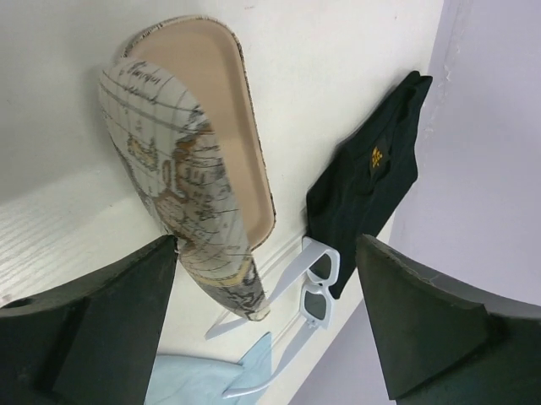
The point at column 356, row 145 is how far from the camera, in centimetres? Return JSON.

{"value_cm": 35.4}

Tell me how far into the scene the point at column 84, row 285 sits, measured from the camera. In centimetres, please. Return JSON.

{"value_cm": 8.8}

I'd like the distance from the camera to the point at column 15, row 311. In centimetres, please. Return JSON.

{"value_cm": 6.5}

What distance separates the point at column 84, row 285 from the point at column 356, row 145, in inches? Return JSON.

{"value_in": 12.3}

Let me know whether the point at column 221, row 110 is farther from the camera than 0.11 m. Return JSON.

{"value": true}

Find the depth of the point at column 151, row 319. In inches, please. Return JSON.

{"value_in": 4.6}

